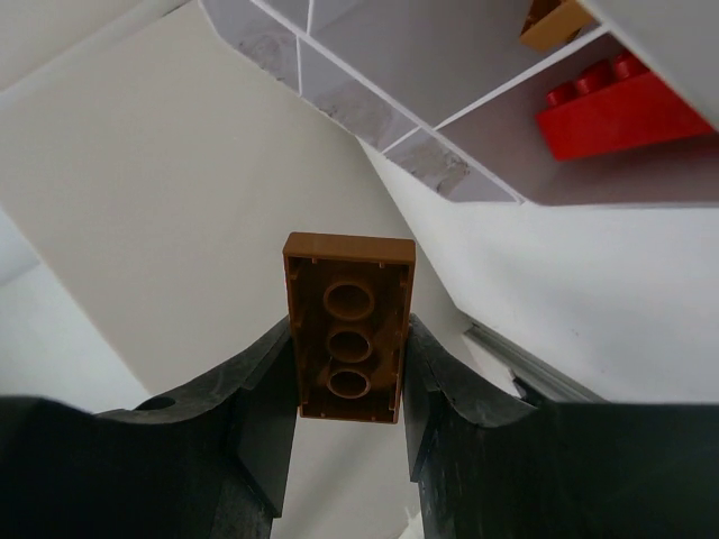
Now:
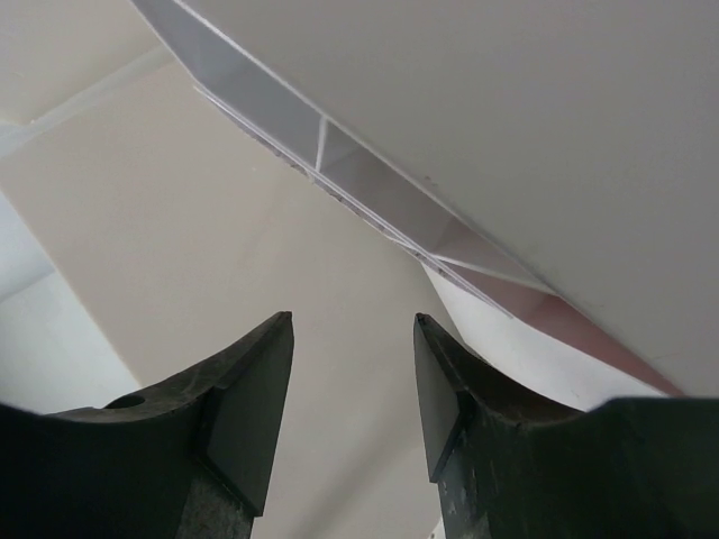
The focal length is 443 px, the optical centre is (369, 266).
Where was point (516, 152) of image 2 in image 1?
out of view
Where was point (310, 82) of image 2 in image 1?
out of view
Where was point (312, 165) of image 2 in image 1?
[303, 28]
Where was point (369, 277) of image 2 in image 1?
hidden
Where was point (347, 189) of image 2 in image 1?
[342, 55]
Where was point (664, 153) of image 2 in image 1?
out of view
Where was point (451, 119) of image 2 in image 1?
out of view
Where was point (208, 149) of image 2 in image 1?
[186, 121]
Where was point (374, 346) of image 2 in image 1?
hidden
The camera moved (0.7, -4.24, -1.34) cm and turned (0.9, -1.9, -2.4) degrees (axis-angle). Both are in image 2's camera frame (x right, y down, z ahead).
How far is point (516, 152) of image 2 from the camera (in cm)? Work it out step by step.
Match in image 1: out of view, so can't triangulate
Estimated depth ≈ 7.9 cm
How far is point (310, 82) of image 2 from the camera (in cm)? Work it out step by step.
Match in image 1: out of view, so can't triangulate
Estimated depth ≈ 7.4 cm
